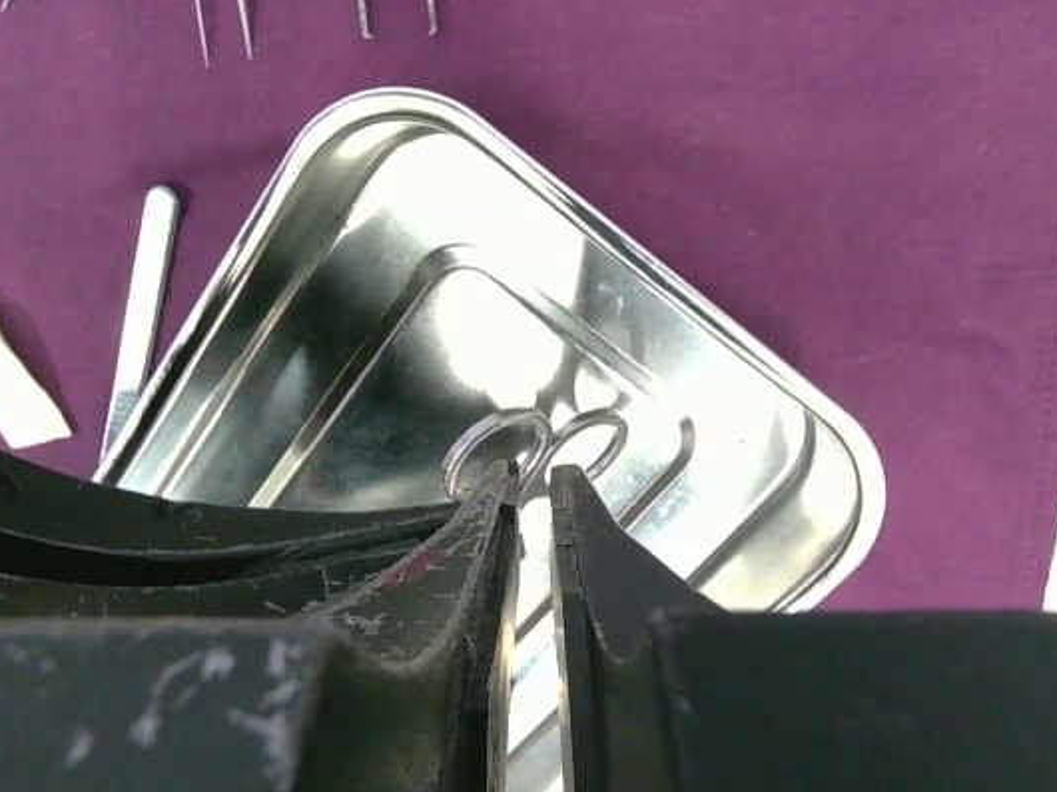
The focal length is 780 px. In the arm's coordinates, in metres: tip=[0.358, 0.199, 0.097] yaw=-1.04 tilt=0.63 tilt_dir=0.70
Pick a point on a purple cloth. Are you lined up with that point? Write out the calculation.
Purple cloth: pixel (864, 144)
Where the gripper would land if lowered vertically: (571, 374)
Error right in the image ≈ 0.072 m
Error up in the image ≈ 0.064 m
Image right, in the arm's axes = (cos(yaw), sin(yaw)) = (cos(-1.04), sin(-1.04)) = (0.506, -0.862)
Image up, in the arm's axes = (-sin(yaw), cos(yaw)) = (0.862, 0.506)
Move = error right · image right + error up · image up = 0.072 · (0.506, -0.862) + 0.064 · (0.862, 0.506) = (0.092, -0.030) m
New position = tip + move = (0.358, 0.199) + (0.092, -0.030) = (0.450, 0.169) m
Distance to move = √(0.092² + (-0.030)²) = 0.097 m
Lined up (within 0.02 m)? 0.097 ≥ 0.02, so no
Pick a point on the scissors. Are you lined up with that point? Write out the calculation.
Scissors: pixel (549, 441)
Where the gripper would land if lowered vertically: (571, 374)
Error right in the image ≈ -0.007 m
Error up in the image ≈ -0.022 m
Image right, in the arm's axes = (cos(yaw), sin(yaw)) = (cos(-1.04), sin(-1.04)) = (0.506, -0.862)
Image up, in the arm's axes = (-sin(yaw), cos(yaw)) = (0.862, 0.506)
Move = error right · image right + error up · image up = -0.007 · (0.506, -0.862) + (-0.022) · (0.862, 0.506) = (-0.023, -0.005) m
New position = tip + move = (0.358, 0.199) + (-0.023, -0.005) = (0.335, 0.194) m
Distance to move = √((-0.023)² + (-0.005)²) = 0.024 m
Lined up (within 0.02 m)? 0.024 ≥ 0.02, so no
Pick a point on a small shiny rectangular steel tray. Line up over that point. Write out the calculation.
Small shiny rectangular steel tray: pixel (417, 288)
Where the gripper would land if lowered vertically: (571, 374)
Error right in the image ≈ -0.044 m
Error up in the image ≈ 0.024 m
Image right, in the arm's axes = (cos(yaw), sin(yaw)) = (cos(-1.04), sin(-1.04)) = (0.506, -0.862)
Image up, in the arm's axes = (-sin(yaw), cos(yaw)) = (0.862, 0.506)
Move = error right · image right + error up · image up = -0.044 · (0.506, -0.862) + 0.024 · (0.862, 0.506) = (-0.002, 0.050) m
New position = tip + move = (0.358, 0.199) + (-0.002, 0.050) = (0.356, 0.249) m
Distance to move = √((-0.002)² + 0.050²) = 0.050 m
Already lined up (within 0.02 m)? 0.050 ≥ 0.02, so no
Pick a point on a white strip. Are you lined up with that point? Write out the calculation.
White strip: pixel (26, 417)
Where the gripper would land if lowered vertically: (571, 374)
Error right in the image ≈ -0.172 m
Error up in the image ≈ -0.021 m
Image right, in the arm's axes = (cos(yaw), sin(yaw)) = (cos(-1.04), sin(-1.04)) = (0.506, -0.862)
Image up, in the arm's axes = (-sin(yaw), cos(yaw)) = (0.862, 0.506)
Move = error right · image right + error up · image up = -0.172 · (0.506, -0.862) + (-0.021) · (0.862, 0.506) = (-0.105, 0.138) m
New position = tip + move = (0.358, 0.199) + (-0.105, 0.138) = (0.253, 0.337) m
Distance to move = √((-0.105)² + 0.138²) = 0.173 m
Lined up (within 0.02 m)? 0.173 ≥ 0.02, so no
